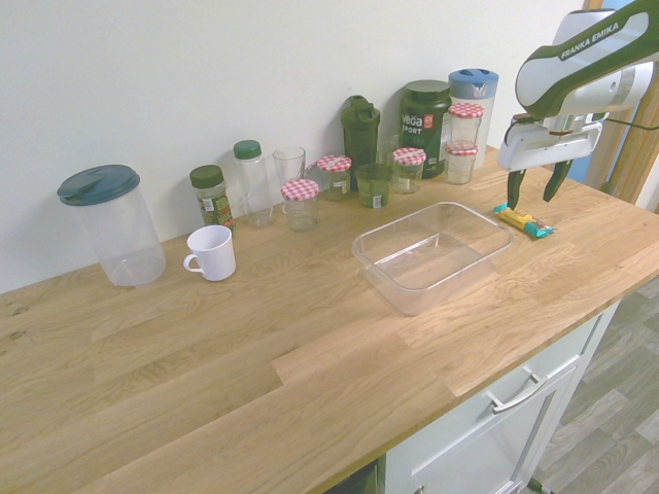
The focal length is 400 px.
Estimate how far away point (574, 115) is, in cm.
67.1
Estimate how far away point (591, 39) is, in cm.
47.6
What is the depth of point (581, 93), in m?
0.55
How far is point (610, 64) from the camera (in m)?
0.46
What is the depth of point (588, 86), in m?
0.55
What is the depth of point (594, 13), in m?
0.59
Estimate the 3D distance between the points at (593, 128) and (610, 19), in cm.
32.4
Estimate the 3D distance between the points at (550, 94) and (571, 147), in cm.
24.8
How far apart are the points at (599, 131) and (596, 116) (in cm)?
4.8
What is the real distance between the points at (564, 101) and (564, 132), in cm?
17.0
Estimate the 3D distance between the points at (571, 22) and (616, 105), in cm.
14.7
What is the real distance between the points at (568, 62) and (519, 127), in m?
0.19
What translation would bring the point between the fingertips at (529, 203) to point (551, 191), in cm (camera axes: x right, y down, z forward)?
3.9, -2.2, -1.0
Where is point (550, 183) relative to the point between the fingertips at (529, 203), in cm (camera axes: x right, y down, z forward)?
3.6, -3.8, -1.2
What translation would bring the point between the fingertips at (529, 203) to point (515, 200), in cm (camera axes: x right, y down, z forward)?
-4.5, -0.2, -3.3
